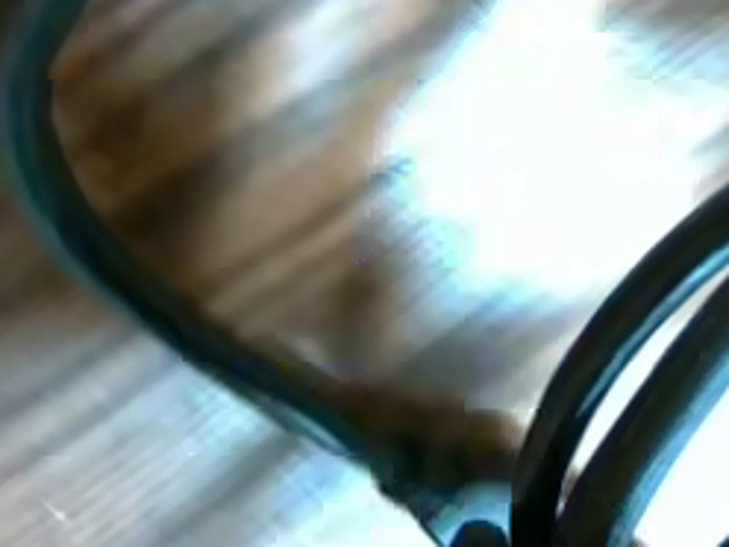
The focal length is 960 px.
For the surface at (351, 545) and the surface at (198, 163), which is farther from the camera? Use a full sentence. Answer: Depth comparison of the surface at (351, 545) and the surface at (198, 163): the farther is the surface at (351, 545).
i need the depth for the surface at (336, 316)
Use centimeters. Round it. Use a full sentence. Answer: In this image, the depth of the surface at (336, 316) is roughly 10 cm.
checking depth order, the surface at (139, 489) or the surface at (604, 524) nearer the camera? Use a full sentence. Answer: Checking the surface at (139, 489) against the surface at (604, 524), the one with less depth is the surface at (604, 524).
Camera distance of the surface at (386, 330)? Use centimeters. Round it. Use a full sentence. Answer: In camera coordinates, the surface at (386, 330) has a depth of 10 cm.
